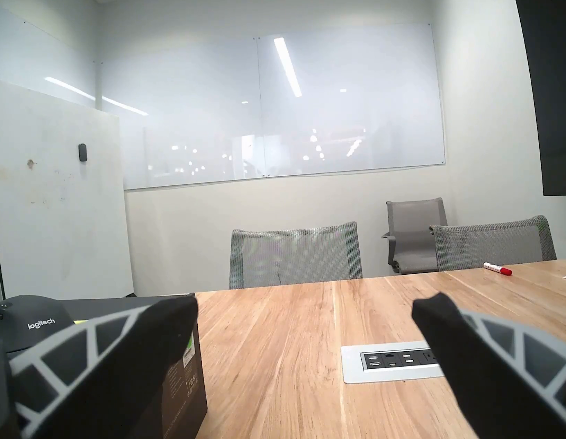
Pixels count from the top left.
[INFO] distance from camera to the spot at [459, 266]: 1.1 meters
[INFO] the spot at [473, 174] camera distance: 2.1 meters
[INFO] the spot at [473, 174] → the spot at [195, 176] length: 2.2 meters
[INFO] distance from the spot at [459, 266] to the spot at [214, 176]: 2.2 meters
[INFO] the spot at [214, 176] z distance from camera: 2.8 meters
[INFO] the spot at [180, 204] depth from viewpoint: 2.9 meters
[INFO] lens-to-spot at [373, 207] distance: 2.7 meters
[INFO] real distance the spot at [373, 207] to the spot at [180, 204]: 1.6 meters
